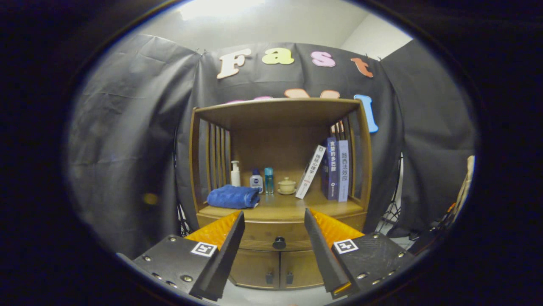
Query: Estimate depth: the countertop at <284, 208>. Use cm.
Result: 44.3 cm, roughly.
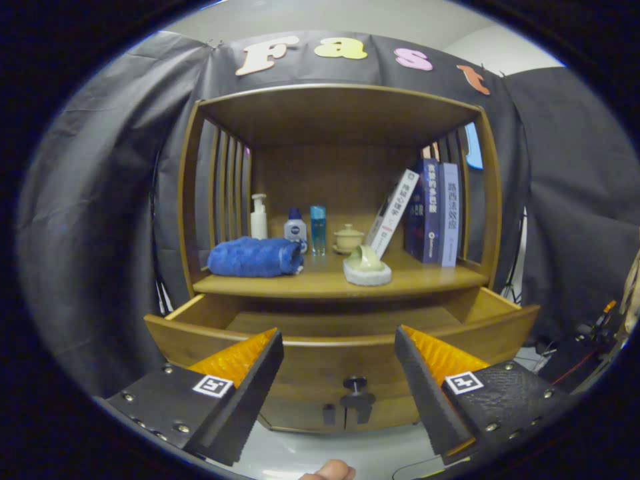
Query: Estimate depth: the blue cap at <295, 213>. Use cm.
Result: 59.1 cm, roughly.
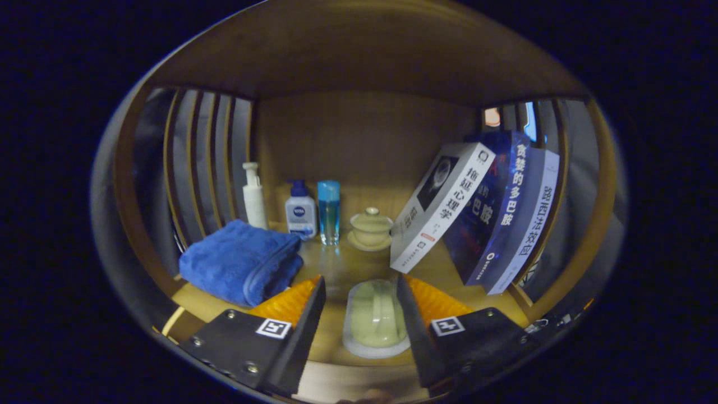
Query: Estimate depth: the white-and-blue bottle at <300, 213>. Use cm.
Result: 35.0 cm, roughly.
